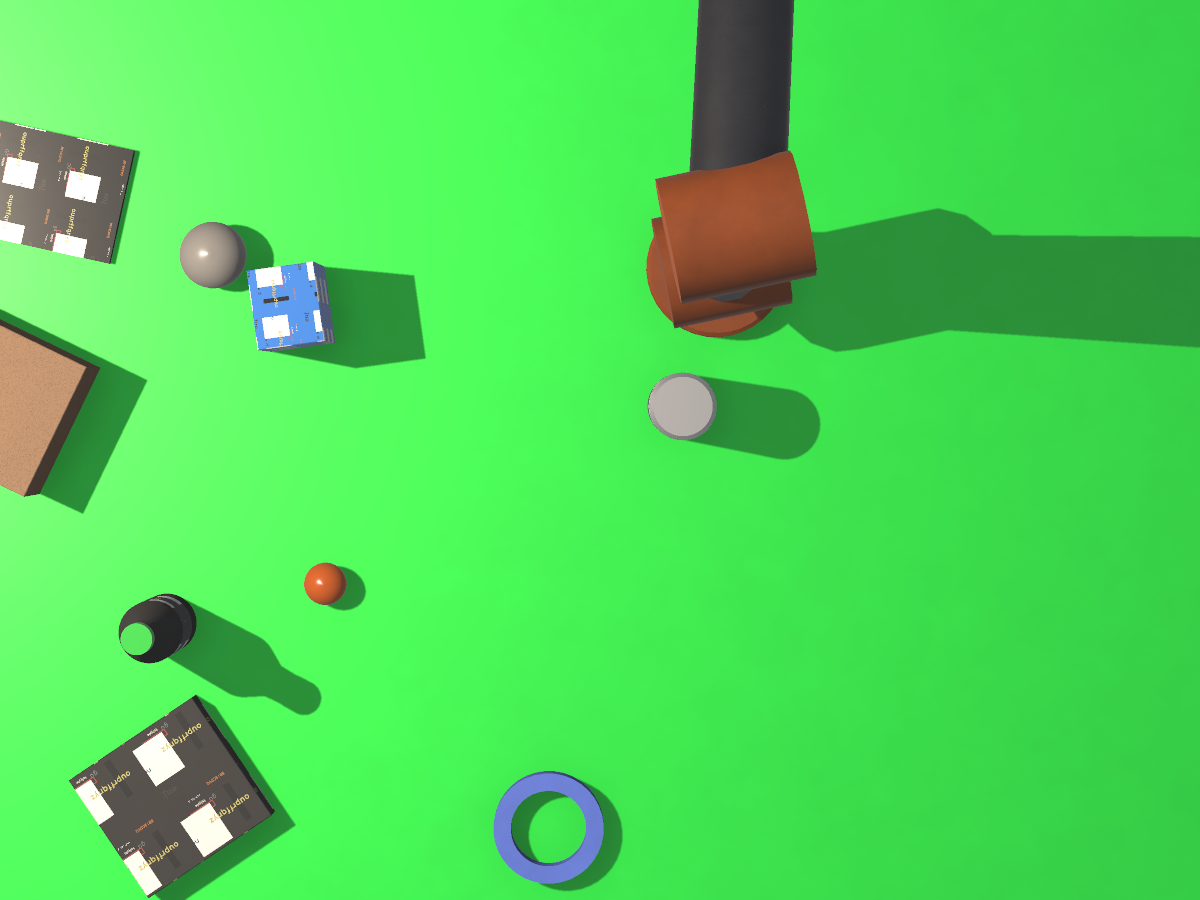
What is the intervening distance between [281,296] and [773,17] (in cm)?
65.2

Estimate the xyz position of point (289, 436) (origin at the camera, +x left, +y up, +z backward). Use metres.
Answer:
(0.314, 0.014, -3.488)

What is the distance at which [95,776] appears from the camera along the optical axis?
3458mm

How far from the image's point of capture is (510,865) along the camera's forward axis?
347.2cm

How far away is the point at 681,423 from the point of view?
3.366 meters

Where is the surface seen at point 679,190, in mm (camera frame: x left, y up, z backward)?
(-66, 215, -2859)

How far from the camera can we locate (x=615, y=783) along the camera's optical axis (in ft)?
11.464

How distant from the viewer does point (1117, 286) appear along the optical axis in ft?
11.436

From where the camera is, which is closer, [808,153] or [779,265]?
[779,265]

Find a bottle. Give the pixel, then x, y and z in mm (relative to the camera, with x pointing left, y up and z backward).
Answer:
[157,628], at (424, -171, -3308)

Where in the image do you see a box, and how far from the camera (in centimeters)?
[172, 796], 345.8 centimeters

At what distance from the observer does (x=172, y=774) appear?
3458 mm

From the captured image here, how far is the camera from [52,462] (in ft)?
11.391

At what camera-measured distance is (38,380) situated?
339.2cm

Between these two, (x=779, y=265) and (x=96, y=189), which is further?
(x=96, y=189)

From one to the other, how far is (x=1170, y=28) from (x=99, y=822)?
52.82 inches

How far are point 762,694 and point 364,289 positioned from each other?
57.4 centimetres

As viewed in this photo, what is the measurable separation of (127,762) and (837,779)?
0.715 m
